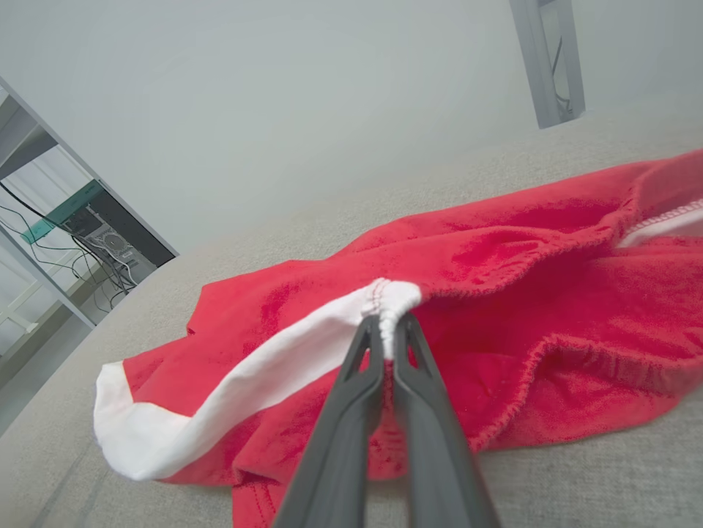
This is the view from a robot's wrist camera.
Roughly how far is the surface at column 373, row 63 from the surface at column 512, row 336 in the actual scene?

roughly 0.567 meters

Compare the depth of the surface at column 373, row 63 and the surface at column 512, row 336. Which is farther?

the surface at column 373, row 63

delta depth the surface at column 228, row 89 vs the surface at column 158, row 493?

roughly 0.492 meters

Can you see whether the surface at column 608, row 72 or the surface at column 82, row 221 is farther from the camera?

the surface at column 82, row 221

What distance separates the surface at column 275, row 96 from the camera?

roughly 0.682 meters

